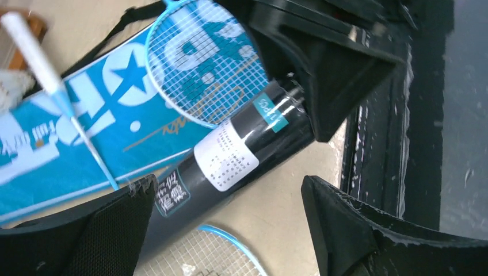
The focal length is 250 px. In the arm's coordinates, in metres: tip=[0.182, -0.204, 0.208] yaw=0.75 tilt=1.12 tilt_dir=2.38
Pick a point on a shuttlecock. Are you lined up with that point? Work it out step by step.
Shuttlecock: at (17, 81)
Spot straight below the gripper: (257, 199)
Gap right in the image ≈ -0.346 m
Gap up in the image ≈ 0.164 m
Image right, in the arm's axes = (cos(yaw), sin(yaw)) = (cos(0.75), sin(0.75)) = (0.732, 0.682)
Image up, in the arm's axes = (-sin(yaw), cos(yaw)) = (-0.682, 0.732)
Move = gap right * image right + gap up * image up = -0.346 * (0.732, 0.682) + 0.164 * (-0.682, 0.732) = (-0.365, -0.116) m
New position = tip + move = (0.182, -0.204) + (-0.365, -0.116) = (-0.183, -0.320) m
Distance to move = sqrt((-0.365)^2 + (-0.116)^2) = 0.383 m
Lined up (within 0.02 m)? 0.383 >= 0.02, so no
